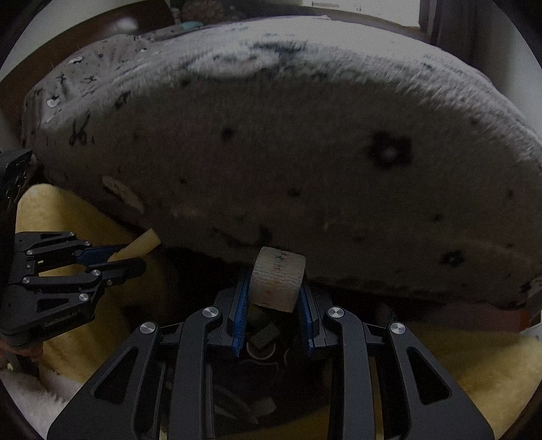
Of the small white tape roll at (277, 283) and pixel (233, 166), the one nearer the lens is the small white tape roll at (277, 283).
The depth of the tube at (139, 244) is 0.150 m.
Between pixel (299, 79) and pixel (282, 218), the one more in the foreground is pixel (299, 79).
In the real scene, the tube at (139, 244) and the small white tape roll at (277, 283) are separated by 0.125 m, point to point.
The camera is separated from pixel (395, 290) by 0.209 m.
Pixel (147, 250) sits 0.155 m from the camera.
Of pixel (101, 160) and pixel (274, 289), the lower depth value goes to pixel (274, 289).
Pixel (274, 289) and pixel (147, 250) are 0.121 m apart.
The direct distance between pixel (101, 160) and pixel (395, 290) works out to 0.391 m.
